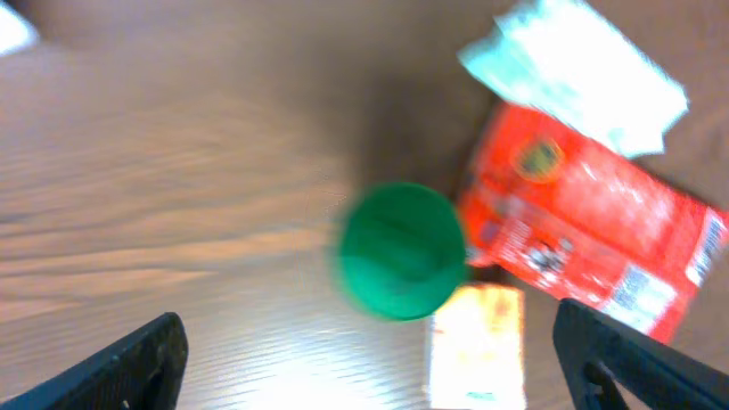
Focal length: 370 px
**Question:** which of the red packet seen at column 608, row 239 and the green lid does the camera see from farther away
**Answer:** red packet

**Question:** Please check if the green lid's width goes beyond 0.1 m. (yes/no)
**Answer:** No.

